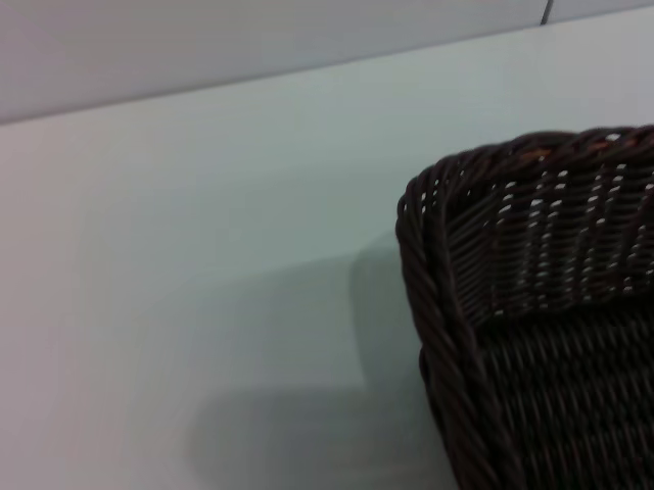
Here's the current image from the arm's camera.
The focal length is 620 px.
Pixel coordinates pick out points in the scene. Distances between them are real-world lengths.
the spot at (x=523, y=31) distance from the spot at (x=384, y=67):
11.9 centimetres
less depth (the spot at (x=42, y=262) vs the spot at (x=384, y=67)):
the spot at (x=42, y=262)
proximity winner the spot at (x=421, y=161) vs the spot at (x=523, y=31):
the spot at (x=421, y=161)
